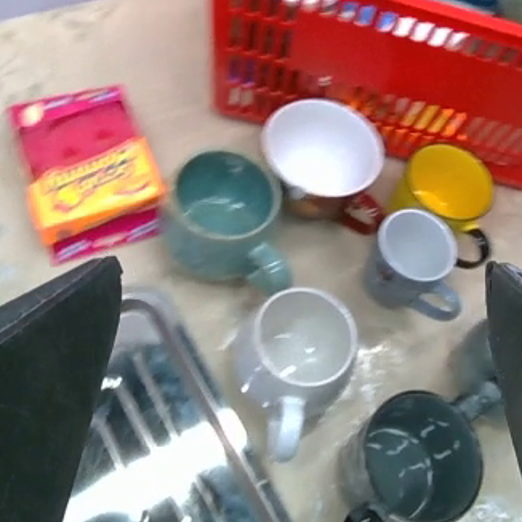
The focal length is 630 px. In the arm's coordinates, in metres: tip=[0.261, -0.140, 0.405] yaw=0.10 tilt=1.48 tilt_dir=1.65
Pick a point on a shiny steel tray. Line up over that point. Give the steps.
Shiny steel tray: pixel (170, 476)
Where the gripper would land: (200, 513)
Error right in the image ≈ -0.026 m
Error up in the image ≈ 0.025 m
Image right, in the arm's axes = (cos(yaw), sin(yaw)) = (cos(0.10), sin(0.10)) = (0.995, 0.100)
Image up, in the arm's axes = (-sin(yaw), cos(yaw)) = (-0.100, 0.995)
Move = error right × image right + error up × image up = -0.026 × (0.995, 0.100) + 0.025 × (-0.100, 0.995) = (-0.028, 0.022) m
Goal = tip + move = (0.261, -0.140) + (-0.028, 0.022) = (0.233, -0.118) m
Distance to move = √((-0.028)² + 0.022²) = 0.036 m
Lined up before the move (within 0.02 m)? 0.036 ≥ 0.02, so no
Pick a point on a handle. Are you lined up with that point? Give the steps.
Handle: pixel (287, 420)
Where the gripper would land: (200, 513)
Error right in the image ≈ 0.049 m
Error up in the image ≈ 0.050 m
Image right, in the arm's axes = (cos(yaw), sin(yaw)) = (cos(0.10), sin(0.10)) = (0.995, 0.100)
Image up, in the arm's axes = (-sin(yaw), cos(yaw)) = (-0.100, 0.995)
Move = error right × image right + error up × image up = 0.049 × (0.995, 0.100) + 0.050 × (-0.100, 0.995) = (0.044, 0.055) m
Goal = tip + move = (0.261, -0.140) + (0.044, 0.055) = (0.305, -0.085) m
Distance to move = √(0.044² + 0.055²) = 0.070 m
Lined up (within 0.02 m)? 0.070 ≥ 0.02, so no
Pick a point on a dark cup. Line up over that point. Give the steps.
Dark cup: pixel (412, 468)
Where the gripper would land: (200, 513)
Error right in the image ≈ 0.164 m
Error up in the image ≈ 0.036 m
Image right, in the arm's axes = (cos(yaw), sin(yaw)) = (cos(0.10), sin(0.10)) = (0.995, 0.100)
Image up, in the arm's axes = (-sin(yaw), cos(yaw)) = (-0.100, 0.995)
Move = error right × image right + error up × image up = 0.164 × (0.995, 0.100) + 0.036 × (-0.100, 0.995) = (0.160, 0.052) m
Goal = tip + move = (0.261, -0.140) + (0.160, 0.052) = (0.421, -0.088) m
Distance to move = √(0.160² + 0.052²) = 0.168 m
Lined up before the move (within 0.02 m)? 0.168 ≥ 0.02, so no
